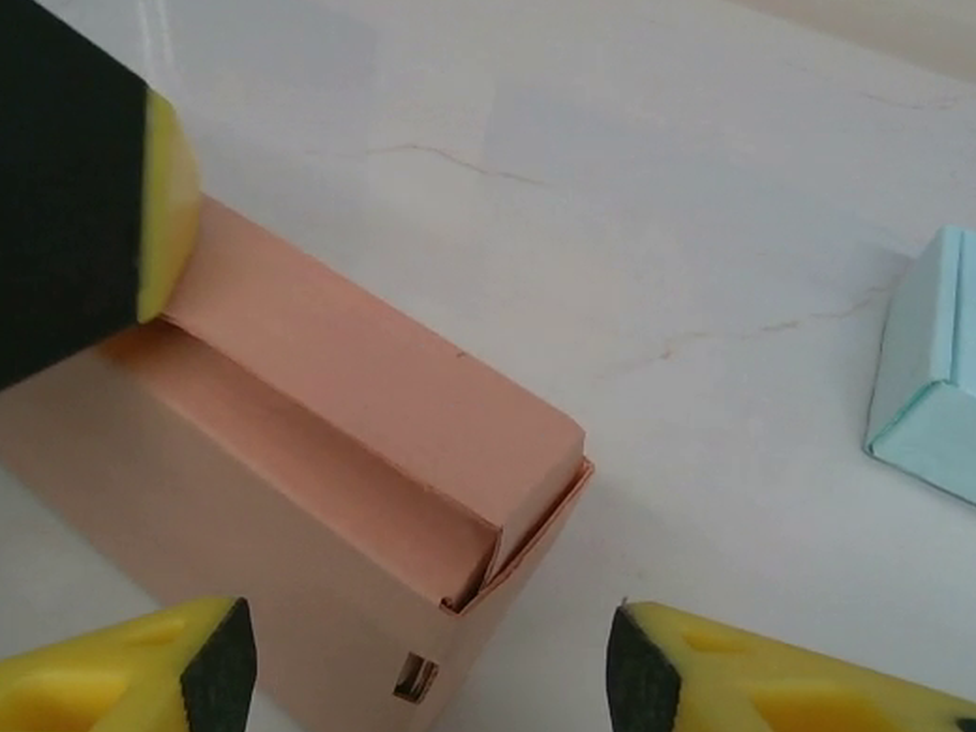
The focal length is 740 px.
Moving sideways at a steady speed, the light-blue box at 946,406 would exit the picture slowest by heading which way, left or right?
Left
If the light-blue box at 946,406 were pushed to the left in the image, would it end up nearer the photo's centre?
Yes
